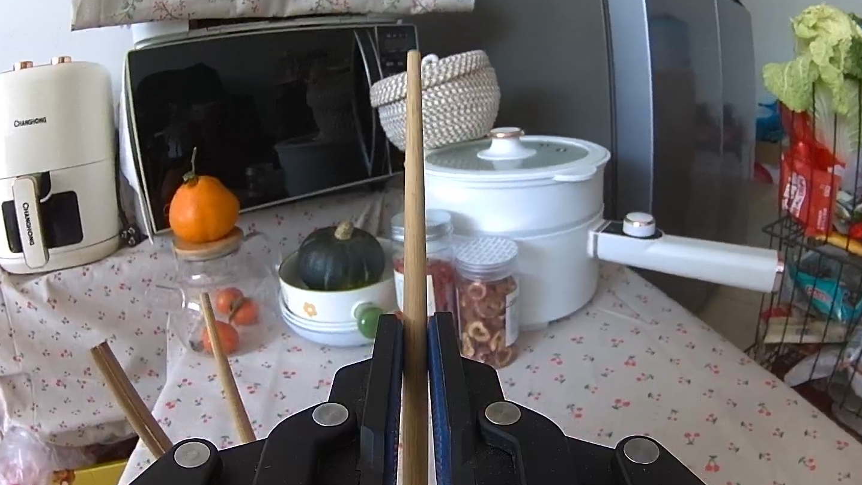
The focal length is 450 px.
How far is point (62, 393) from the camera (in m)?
0.454
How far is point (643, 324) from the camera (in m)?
0.441
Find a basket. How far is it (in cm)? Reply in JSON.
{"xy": [461, 89], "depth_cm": 52.9}
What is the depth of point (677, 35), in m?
0.625
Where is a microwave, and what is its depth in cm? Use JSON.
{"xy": [270, 106], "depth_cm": 59.2}
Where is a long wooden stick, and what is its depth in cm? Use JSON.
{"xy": [414, 220], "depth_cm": 13.7}
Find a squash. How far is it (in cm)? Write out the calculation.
Pixel: (340, 258)
Edge pixels: (298, 269), (381, 246)
Size in the image = sqrt((381 - 298)^2 + (269 - 246)^2) = 86 px
True size ≈ 9.7 cm
Distance = focal length * true size / size in the image = 450 * 9.7 / 86 = 50.8 cm
